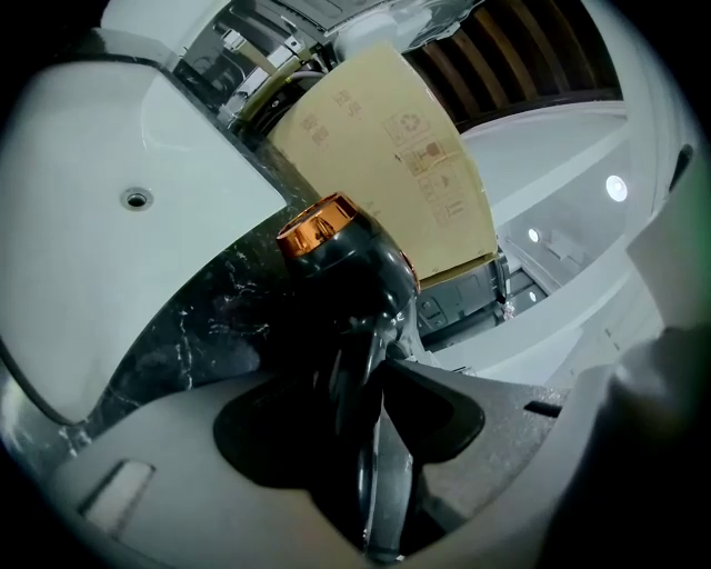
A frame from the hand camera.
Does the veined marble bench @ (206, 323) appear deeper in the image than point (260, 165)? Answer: nope
